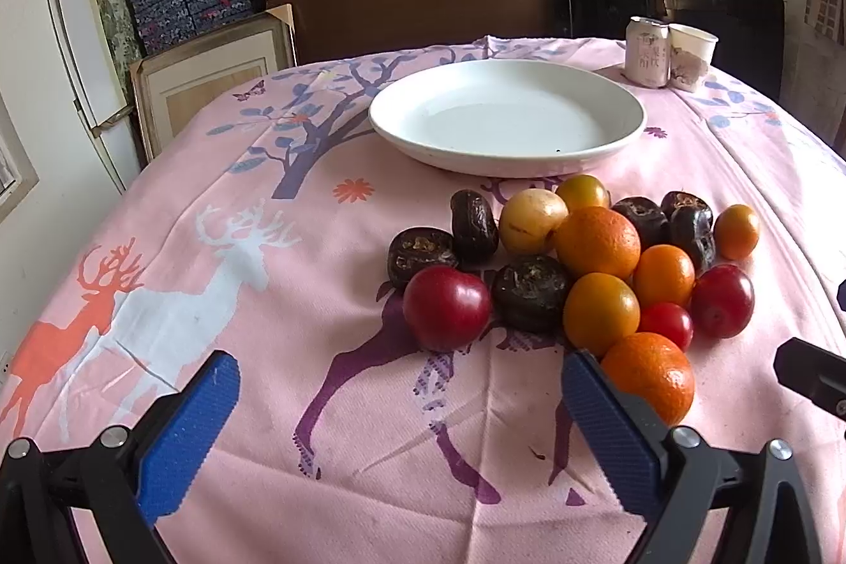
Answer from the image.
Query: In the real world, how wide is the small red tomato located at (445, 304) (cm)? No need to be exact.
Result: 4
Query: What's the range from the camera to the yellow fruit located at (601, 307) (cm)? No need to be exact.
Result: 15
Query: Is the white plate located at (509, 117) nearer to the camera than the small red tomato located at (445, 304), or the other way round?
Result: small red tomato
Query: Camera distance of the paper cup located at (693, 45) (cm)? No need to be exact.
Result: 35
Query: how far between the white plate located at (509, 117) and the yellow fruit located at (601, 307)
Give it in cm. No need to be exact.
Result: 26
